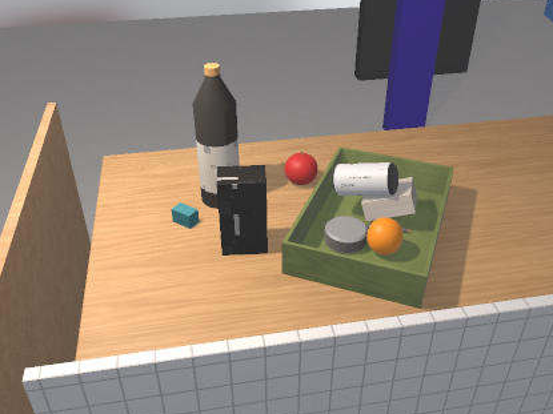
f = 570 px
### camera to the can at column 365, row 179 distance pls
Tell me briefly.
Its depth is about 113.1 centimetres.

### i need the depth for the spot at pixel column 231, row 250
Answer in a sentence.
The spot at pixel column 231, row 250 sits about 111.3 centimetres away.

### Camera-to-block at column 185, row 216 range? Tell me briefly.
About 117.7 centimetres from the camera.

